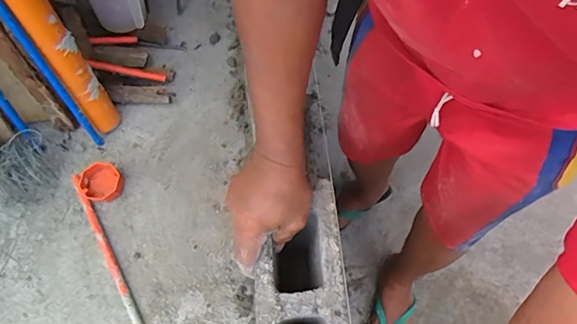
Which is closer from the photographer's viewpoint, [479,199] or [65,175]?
[479,199]

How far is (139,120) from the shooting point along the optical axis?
132.2 centimetres

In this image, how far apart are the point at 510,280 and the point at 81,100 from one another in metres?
1.23

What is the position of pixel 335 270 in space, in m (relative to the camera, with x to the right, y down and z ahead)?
(0.051, 0.116, 0.471)

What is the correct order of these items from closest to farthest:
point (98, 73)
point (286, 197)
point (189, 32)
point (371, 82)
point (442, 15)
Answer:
point (442, 15)
point (286, 197)
point (371, 82)
point (98, 73)
point (189, 32)

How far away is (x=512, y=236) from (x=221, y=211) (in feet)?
2.64

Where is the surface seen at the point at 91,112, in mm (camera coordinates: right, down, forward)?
(-545, -138, 1219)

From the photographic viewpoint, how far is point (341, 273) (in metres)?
0.47

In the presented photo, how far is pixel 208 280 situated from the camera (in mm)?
1161

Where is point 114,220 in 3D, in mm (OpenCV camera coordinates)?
(-484, 162, 1224)

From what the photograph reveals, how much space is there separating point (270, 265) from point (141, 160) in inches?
36.04

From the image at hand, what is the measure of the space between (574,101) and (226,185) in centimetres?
100.3

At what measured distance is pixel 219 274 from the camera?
1.17 meters

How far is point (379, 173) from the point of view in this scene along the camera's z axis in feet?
3.61

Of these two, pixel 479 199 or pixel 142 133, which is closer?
pixel 479 199

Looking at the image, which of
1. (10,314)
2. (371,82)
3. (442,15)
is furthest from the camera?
(10,314)

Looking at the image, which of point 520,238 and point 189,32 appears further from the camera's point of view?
point 189,32

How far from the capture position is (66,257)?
1186 mm

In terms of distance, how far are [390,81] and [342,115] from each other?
0.582 feet

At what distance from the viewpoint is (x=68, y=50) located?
107.7 cm

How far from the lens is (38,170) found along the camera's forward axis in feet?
4.09

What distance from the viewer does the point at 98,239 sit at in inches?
47.31

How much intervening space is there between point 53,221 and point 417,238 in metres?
0.97
